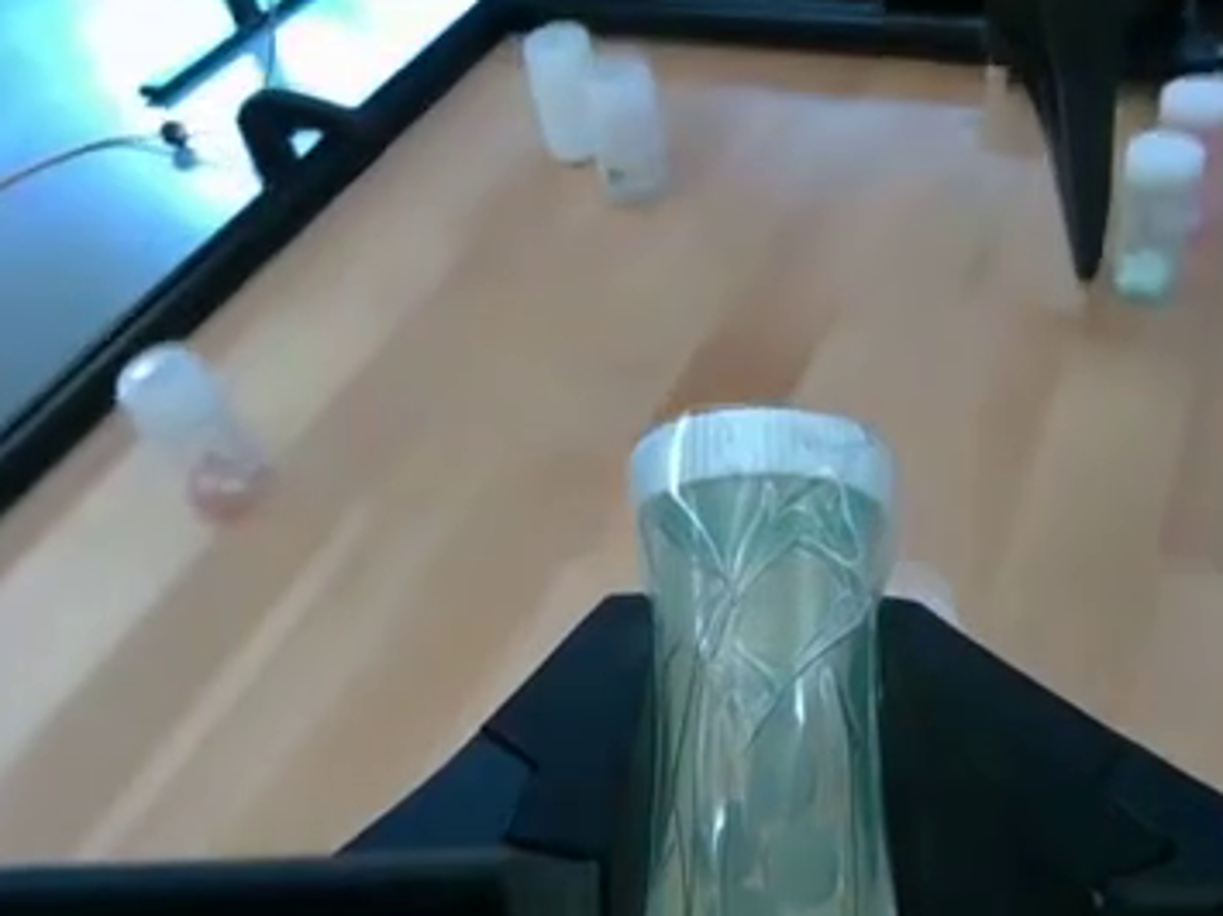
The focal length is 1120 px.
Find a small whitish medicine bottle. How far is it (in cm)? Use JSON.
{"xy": [173, 408], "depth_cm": 41.0}
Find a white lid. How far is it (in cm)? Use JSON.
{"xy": [725, 442], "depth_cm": 10.6}
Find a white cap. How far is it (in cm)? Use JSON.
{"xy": [1162, 160], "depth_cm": 41.3}
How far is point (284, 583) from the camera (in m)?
0.41
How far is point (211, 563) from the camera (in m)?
0.43
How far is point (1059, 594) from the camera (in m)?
0.36
